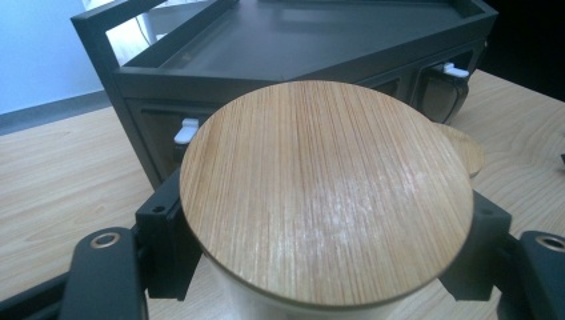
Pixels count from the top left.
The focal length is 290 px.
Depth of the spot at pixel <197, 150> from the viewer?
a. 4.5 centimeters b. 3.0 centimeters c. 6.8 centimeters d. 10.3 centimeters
c
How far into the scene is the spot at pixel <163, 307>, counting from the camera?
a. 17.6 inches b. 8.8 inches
b
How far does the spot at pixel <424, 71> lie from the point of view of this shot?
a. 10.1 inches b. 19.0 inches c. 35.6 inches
a
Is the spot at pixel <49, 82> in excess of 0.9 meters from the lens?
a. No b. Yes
b
